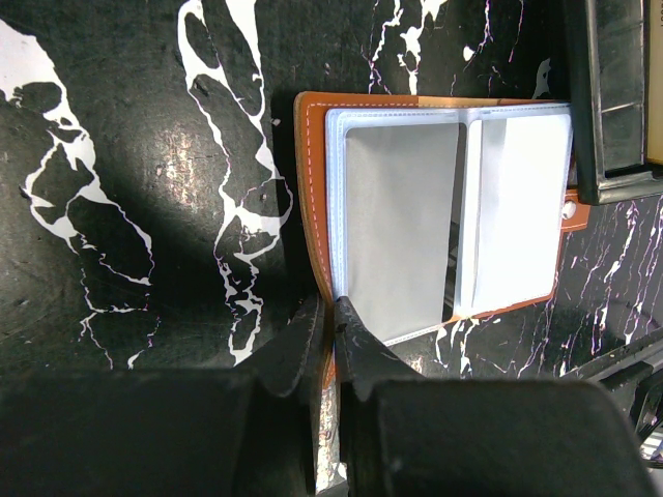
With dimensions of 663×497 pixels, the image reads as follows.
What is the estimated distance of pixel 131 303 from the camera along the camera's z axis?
0.120 metres

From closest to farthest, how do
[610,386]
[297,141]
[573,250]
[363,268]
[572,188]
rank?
[610,386] → [297,141] → [363,268] → [572,188] → [573,250]

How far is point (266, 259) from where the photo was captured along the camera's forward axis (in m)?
0.141

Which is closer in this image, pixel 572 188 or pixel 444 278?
pixel 444 278

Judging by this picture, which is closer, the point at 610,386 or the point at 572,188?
the point at 610,386

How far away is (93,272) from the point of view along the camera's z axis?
113 mm

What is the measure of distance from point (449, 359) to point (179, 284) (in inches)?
5.82

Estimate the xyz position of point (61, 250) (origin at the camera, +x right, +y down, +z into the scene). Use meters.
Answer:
(-0.073, -0.001, 0.107)

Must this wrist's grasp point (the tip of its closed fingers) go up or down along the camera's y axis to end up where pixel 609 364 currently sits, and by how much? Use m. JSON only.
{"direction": "down", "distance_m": 0.077}

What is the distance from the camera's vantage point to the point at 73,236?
10.8cm

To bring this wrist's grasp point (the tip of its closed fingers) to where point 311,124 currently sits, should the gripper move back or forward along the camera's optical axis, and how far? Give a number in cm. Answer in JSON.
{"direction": "back", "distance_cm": 2.6}

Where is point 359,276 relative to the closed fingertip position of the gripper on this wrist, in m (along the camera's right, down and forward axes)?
(0.012, -0.010, 0.001)

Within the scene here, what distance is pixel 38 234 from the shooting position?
10.4cm

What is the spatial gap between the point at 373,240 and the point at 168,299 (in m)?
0.073

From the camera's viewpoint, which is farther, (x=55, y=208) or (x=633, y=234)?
(x=633, y=234)

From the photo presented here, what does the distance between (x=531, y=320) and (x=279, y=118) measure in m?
0.204

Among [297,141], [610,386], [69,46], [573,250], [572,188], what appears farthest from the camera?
[573,250]

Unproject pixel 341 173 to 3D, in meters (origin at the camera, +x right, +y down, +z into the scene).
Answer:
(0.003, -0.026, 0.133)

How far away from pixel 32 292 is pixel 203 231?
0.048 m

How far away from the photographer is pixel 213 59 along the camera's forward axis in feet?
0.379

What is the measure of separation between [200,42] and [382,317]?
0.114 metres

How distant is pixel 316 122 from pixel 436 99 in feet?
0.191

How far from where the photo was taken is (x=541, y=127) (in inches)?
6.87

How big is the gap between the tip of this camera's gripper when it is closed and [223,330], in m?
0.038

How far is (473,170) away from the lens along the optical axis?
16.2 cm

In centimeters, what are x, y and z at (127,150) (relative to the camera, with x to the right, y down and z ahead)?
(-5.6, -2.8, 11.0)

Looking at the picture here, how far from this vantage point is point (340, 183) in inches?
5.29
